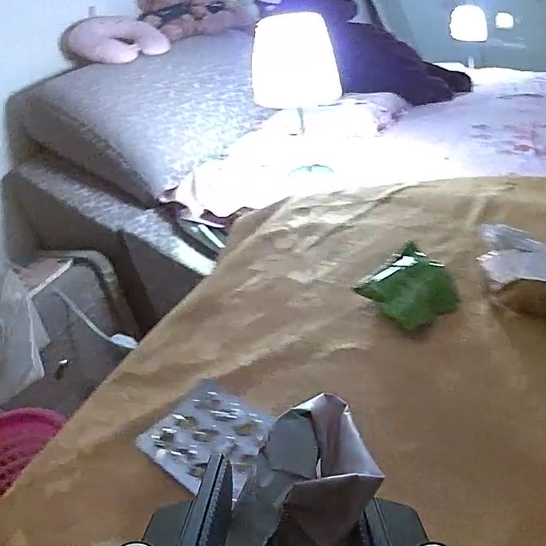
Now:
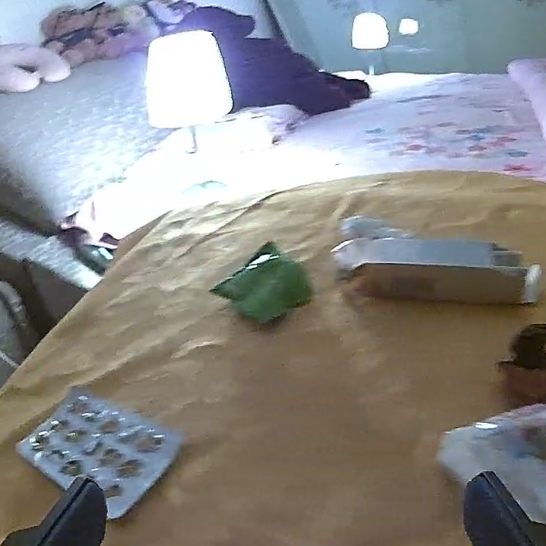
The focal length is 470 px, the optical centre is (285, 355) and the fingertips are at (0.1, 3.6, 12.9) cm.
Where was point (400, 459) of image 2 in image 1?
out of view
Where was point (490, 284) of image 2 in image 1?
out of view
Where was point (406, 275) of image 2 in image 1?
out of view
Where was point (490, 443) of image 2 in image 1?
out of view
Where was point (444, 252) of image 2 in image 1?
out of view
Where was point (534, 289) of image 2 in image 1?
out of view
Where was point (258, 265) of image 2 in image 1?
[405, 266]
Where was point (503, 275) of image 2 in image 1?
out of view
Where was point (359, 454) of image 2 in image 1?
[512, 481]
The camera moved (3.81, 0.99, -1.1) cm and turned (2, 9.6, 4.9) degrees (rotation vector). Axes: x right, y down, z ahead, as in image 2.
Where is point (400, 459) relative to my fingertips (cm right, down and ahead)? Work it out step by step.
In image 1: out of view, so can't triangulate
Estimated depth ≈ 19.4 cm
Right of the camera ≈ 5.0 cm
Down from the camera ≈ 4.5 cm
Offset = (right, down, depth) − fingertips = (5.0, 4.5, 19.4) − (0.1, 3.6, 12.9) = (4.9, 0.9, 6.5) cm
Between the fingers? no
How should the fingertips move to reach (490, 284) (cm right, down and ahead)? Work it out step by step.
In image 1: out of view, so can't triangulate
Estimated depth ≈ 25.1 cm
Right of the camera ≈ 11.9 cm
Down from the camera ≈ -4.1 cm
Offset = (right, down, depth) − fingertips = (11.9, -4.1, 25.1) − (0.1, 3.6, 12.9) = (11.8, -7.7, 12.2) cm
Between the fingers? no
